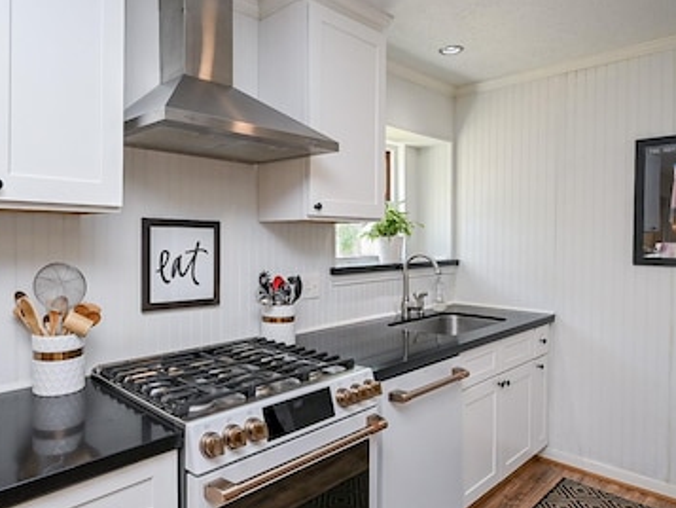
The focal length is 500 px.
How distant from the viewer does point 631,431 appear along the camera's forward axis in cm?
296

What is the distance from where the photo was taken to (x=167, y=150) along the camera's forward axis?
1.83m

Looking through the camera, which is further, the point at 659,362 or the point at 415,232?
the point at 415,232

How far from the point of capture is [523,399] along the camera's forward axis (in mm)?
2901

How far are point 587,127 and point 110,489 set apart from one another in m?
3.00

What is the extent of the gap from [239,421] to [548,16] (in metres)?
2.25

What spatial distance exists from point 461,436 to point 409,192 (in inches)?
68.9

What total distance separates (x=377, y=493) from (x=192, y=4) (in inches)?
73.3

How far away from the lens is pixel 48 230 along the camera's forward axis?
4.98 ft

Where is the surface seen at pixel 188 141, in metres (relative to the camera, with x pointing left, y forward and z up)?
(0.52, 1.66, 0.39)

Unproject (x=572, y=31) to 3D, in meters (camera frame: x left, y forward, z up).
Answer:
(-1.12, 2.61, 1.09)

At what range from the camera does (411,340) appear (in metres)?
2.36

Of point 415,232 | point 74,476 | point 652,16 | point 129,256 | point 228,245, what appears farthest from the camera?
point 415,232

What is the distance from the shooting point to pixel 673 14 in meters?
2.46

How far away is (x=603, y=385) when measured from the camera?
303 centimetres

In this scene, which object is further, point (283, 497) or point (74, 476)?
point (283, 497)

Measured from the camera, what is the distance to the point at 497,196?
3.37m

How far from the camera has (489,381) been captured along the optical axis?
2.55m

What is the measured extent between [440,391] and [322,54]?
145cm

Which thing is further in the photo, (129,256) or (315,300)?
(315,300)

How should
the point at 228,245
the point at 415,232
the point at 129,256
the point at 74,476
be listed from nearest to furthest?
the point at 74,476, the point at 129,256, the point at 228,245, the point at 415,232

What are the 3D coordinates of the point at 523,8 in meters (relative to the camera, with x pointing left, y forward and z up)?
(-0.80, 2.33, 1.09)

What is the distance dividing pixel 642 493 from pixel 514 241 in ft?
4.89
